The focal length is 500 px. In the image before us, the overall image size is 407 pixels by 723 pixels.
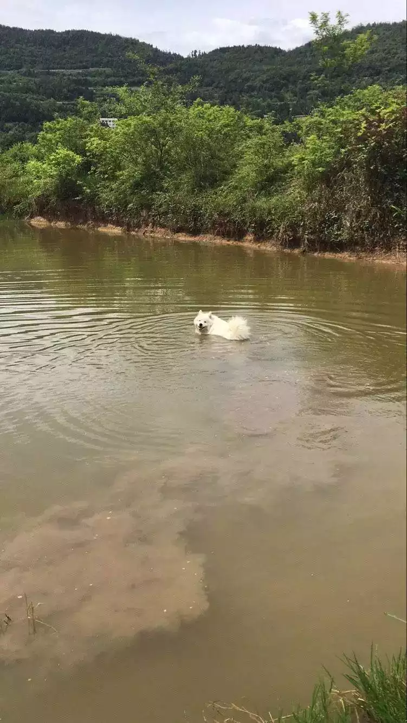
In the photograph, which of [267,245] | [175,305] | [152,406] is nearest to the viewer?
[152,406]

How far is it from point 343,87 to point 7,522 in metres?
29.9

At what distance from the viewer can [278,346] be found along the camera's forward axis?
352 inches

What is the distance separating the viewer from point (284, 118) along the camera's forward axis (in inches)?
1634

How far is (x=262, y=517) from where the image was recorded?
429 cm

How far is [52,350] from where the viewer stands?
9.25m

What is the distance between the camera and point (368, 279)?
1180 centimetres

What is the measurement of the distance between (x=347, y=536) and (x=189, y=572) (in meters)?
1.28

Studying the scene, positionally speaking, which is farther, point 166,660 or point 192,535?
point 192,535

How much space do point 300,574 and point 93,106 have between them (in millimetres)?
42225

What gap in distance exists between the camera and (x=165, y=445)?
580cm

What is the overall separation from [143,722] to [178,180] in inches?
1060

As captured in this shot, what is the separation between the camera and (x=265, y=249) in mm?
20328

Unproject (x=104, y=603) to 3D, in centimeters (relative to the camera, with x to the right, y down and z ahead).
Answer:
(-73, 178, 371)

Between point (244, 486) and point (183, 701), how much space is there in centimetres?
208

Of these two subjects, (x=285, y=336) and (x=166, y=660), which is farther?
(x=285, y=336)

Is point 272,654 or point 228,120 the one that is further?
point 228,120

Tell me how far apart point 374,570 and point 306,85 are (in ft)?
189

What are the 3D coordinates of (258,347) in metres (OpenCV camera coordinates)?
(0.97, -0.25, 8.95)

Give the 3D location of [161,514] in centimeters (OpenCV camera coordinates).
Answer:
(-38, 140, 461)

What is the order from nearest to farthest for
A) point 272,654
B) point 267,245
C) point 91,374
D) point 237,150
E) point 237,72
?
point 272,654, point 91,374, point 267,245, point 237,150, point 237,72

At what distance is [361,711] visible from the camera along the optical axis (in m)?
2.51

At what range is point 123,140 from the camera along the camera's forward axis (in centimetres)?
3019
